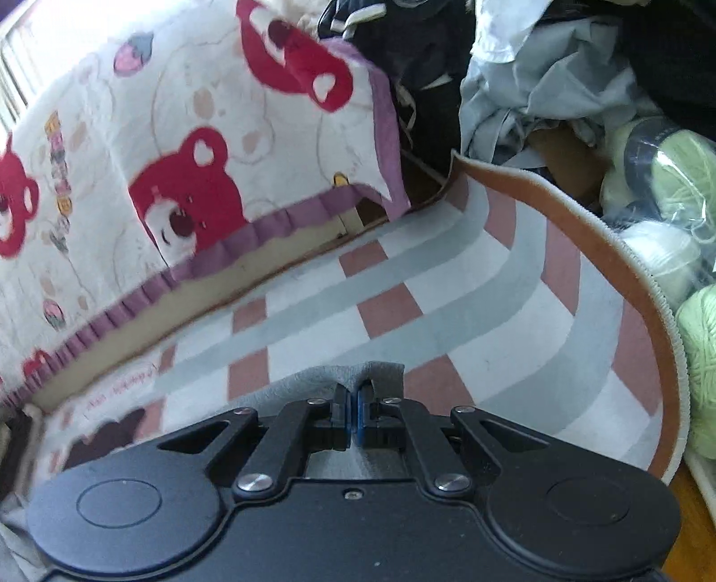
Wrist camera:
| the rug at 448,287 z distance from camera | 16 inches |
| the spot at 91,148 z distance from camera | 15 inches |
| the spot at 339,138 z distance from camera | 17 inches |
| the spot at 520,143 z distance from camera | 11 inches |
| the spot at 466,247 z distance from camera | 17 inches |
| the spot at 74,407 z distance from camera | 24 inches |
